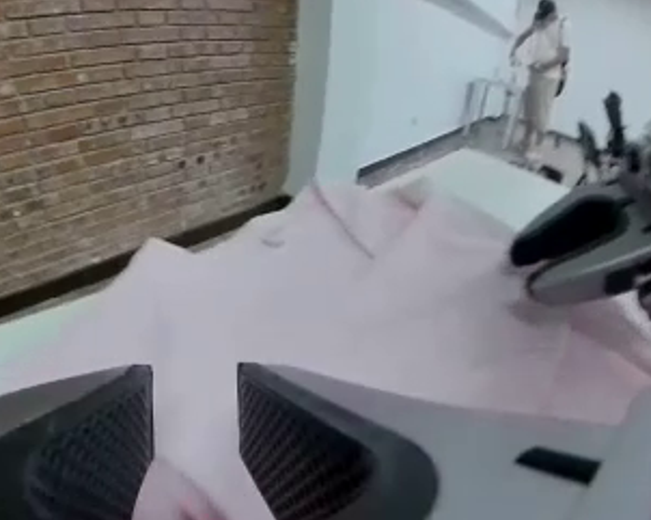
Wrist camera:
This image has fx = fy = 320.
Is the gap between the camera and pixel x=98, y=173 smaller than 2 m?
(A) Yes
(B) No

(A) Yes

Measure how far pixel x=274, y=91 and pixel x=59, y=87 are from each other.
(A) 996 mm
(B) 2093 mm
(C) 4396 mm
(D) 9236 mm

(A) 996 mm

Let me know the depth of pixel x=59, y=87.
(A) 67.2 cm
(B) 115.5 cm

(A) 67.2 cm

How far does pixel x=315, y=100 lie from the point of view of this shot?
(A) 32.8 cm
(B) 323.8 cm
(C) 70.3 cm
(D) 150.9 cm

(D) 150.9 cm

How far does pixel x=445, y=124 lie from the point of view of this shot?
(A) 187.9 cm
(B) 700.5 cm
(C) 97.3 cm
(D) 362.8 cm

(D) 362.8 cm

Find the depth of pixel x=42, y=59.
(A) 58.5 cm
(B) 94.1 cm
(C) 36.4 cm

(A) 58.5 cm

